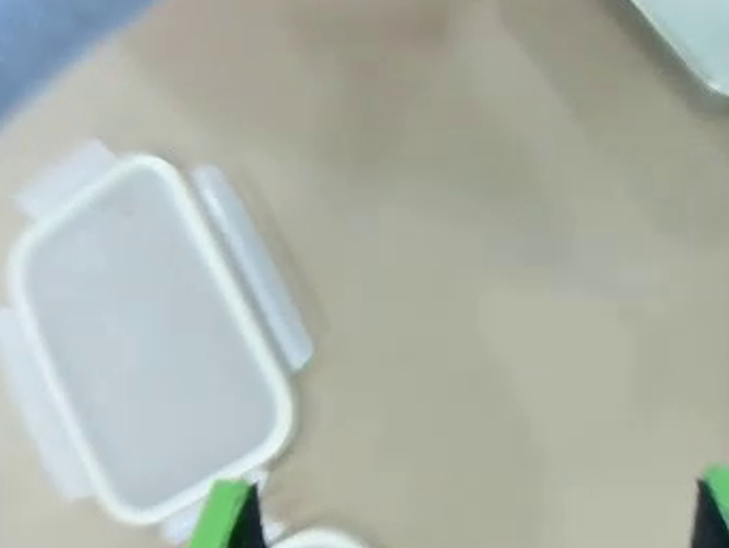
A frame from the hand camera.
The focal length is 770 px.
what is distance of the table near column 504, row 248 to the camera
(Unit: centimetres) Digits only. 38.2
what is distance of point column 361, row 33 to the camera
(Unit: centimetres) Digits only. 41.2
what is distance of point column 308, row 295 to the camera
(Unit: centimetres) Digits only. 40.1
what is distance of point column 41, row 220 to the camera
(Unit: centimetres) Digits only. 44.0
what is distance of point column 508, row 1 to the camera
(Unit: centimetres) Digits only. 39.6
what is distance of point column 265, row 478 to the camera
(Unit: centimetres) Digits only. 39.6
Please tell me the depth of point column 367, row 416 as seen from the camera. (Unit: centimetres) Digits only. 38.8
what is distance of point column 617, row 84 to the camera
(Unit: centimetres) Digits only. 37.8
